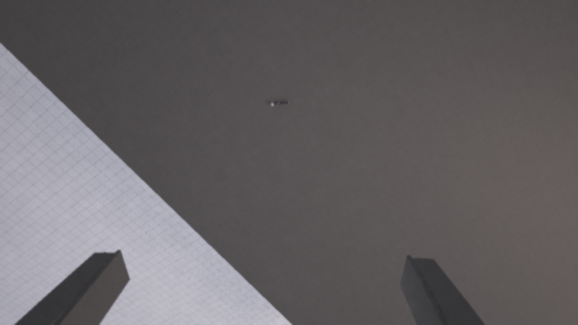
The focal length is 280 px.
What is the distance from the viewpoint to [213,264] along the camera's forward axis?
5.392 feet

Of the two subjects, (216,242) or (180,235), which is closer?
(216,242)

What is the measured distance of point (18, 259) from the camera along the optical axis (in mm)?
1625

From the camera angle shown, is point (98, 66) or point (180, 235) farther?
point (180, 235)

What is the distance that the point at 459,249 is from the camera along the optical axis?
1.301ft

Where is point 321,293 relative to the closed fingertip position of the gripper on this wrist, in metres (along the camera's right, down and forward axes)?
(0.059, 0.172, 0.340)

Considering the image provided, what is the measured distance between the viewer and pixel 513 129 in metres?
0.320

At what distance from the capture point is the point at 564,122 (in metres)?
0.316

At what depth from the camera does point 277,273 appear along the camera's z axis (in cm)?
41.6

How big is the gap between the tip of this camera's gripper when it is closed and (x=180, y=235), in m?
1.618

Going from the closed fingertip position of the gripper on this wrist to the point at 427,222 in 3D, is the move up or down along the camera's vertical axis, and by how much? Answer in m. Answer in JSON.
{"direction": "down", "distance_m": 0.046}

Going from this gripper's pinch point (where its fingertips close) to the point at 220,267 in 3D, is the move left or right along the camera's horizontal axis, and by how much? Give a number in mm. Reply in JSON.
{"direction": "left", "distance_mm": 400}

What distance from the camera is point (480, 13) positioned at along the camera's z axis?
0.270 metres

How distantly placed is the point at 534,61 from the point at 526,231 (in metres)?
0.234

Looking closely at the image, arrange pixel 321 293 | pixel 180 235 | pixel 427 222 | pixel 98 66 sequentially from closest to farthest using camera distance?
pixel 98 66 → pixel 427 222 → pixel 321 293 → pixel 180 235

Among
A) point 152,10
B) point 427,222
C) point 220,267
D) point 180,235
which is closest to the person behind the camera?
point 152,10

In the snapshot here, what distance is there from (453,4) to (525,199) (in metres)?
0.268

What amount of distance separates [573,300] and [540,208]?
214 mm

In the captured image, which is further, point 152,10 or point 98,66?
point 98,66

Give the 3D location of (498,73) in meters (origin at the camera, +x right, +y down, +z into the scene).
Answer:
(0.224, -0.095, 0.293)

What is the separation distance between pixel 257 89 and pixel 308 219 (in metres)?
0.184

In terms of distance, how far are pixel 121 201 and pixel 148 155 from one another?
134.6 centimetres

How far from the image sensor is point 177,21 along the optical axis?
0.893 ft

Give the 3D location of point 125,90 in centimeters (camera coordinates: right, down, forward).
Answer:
(-17.8, -7.8, 30.1)

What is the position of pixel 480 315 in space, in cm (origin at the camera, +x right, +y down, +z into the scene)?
(31.7, 25.4, 45.7)

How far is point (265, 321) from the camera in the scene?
73.29 inches

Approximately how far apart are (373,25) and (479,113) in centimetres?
15.8
